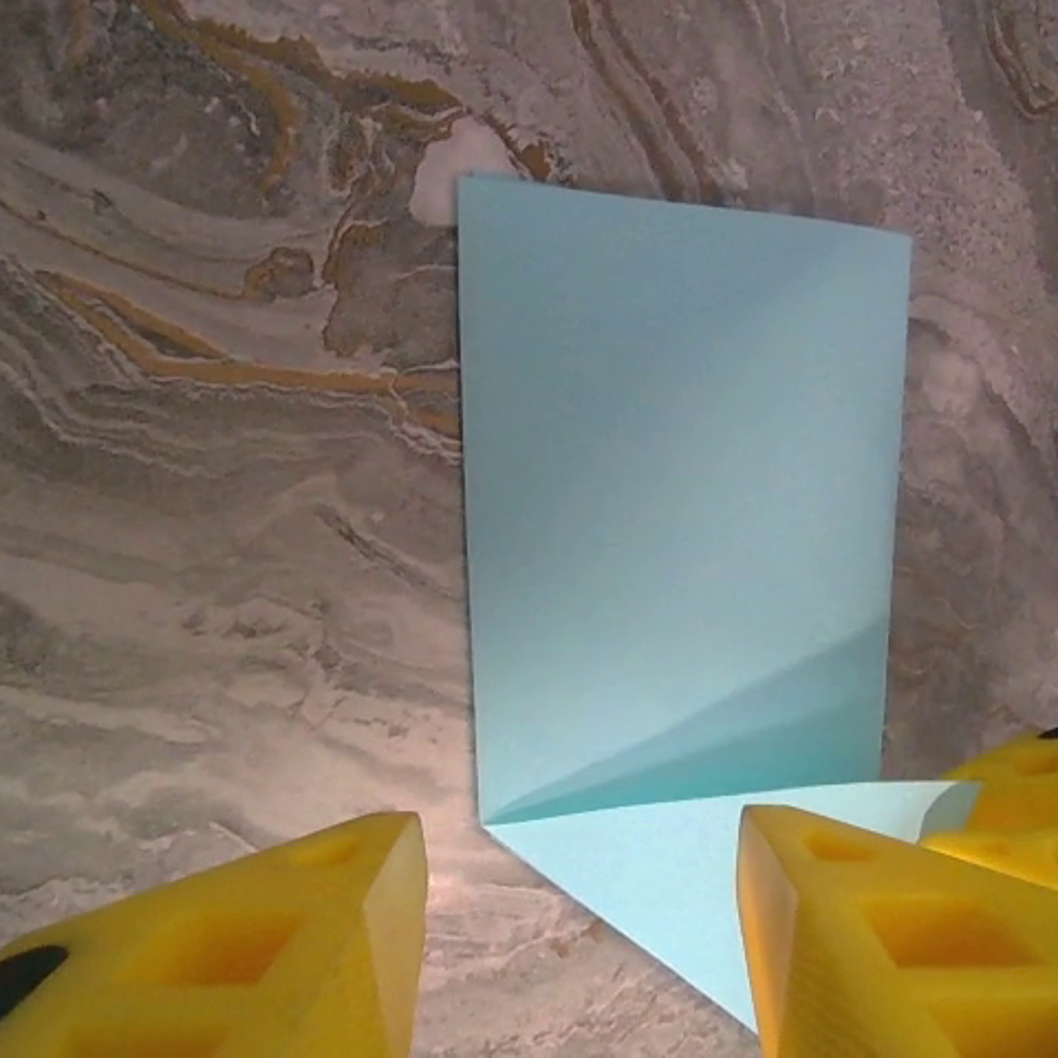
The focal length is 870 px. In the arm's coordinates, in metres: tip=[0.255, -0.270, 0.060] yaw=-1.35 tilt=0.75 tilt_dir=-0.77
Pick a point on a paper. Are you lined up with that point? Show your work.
Paper: pixel (675, 486)
Going straight down, the gripper lands at: (389, 749)
Offset right in the image ≈ 0.057 m
Offset up in the image ≈ 0.038 m
Image right, in the arm's axes = (cos(yaw), sin(yaw)) = (cos(-1.35), sin(-1.35)) = (0.219, -0.976)
Image up, in the arm's axes = (-sin(yaw), cos(yaw)) = (0.976, 0.219)
Move = offset right × image right + offset up × image up = 0.057 × (0.219, -0.976) + 0.038 × (0.976, 0.219) = (0.050, -0.047) m
Target = tip + move = (0.255, -0.270) + (0.050, -0.047) = (0.305, -0.317) m
Length of the move = √(0.050² + (-0.047)²) = 0.069 m
Lined up (within 0.02 m)? 0.069 ≥ 0.02, so no
